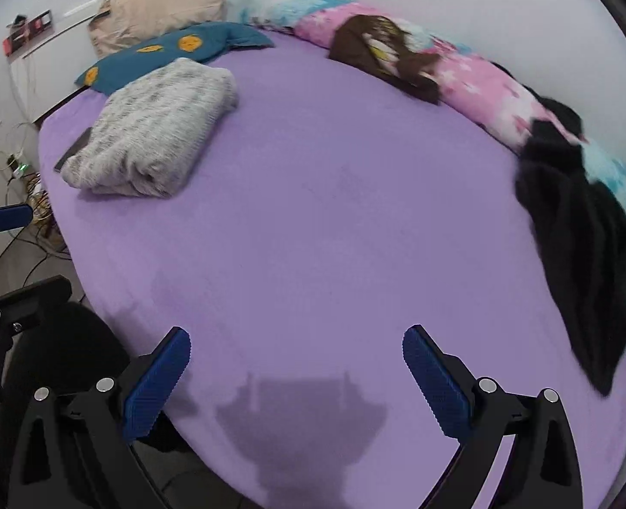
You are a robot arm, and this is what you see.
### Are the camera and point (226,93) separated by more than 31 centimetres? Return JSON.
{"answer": true}

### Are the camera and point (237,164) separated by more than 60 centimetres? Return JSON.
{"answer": false}

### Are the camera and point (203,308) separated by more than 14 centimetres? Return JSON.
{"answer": true}

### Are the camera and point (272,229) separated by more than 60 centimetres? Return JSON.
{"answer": false}

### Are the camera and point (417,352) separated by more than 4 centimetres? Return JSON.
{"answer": true}

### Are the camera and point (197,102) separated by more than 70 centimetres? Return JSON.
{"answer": false}

